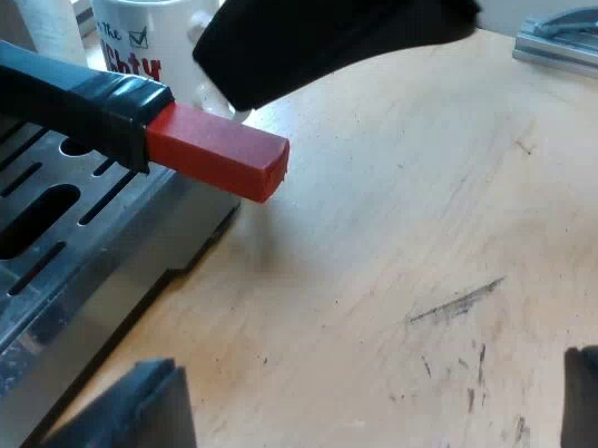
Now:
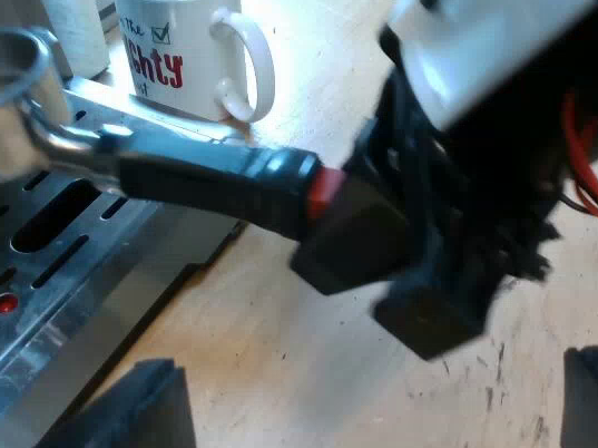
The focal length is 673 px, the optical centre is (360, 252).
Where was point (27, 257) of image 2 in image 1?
[2, 264]
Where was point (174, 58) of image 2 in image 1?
[152, 62]
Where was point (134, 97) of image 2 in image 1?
hidden
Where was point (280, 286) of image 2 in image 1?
[261, 291]
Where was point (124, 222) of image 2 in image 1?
[102, 227]
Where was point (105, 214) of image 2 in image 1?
[82, 220]
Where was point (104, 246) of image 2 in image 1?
[82, 252]
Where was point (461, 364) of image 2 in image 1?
[443, 366]
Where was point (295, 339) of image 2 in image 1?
[277, 343]
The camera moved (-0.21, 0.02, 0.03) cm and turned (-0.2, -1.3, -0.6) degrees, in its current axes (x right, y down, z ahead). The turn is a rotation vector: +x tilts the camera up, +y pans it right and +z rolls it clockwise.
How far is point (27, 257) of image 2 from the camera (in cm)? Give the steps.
Same point in image 1: (2, 264)
Lens distortion: small
With the camera's turn undone = (2, 264) rotated by (0.2, 1.3, 0.6) degrees = (21, 258)
Parallax in x = 21 - 27 = -6 px, too small to triangulate
Depth ≈ 31.7 cm
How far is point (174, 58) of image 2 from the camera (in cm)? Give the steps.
Same point in image 1: (152, 62)
Lens distortion: small
With the camera's turn undone = (152, 62) rotated by (0.2, 1.3, 0.6) degrees = (170, 59)
Parallax in x = 170 - 174 = -4 px, too small to triangulate
Depth ≈ 44.3 cm
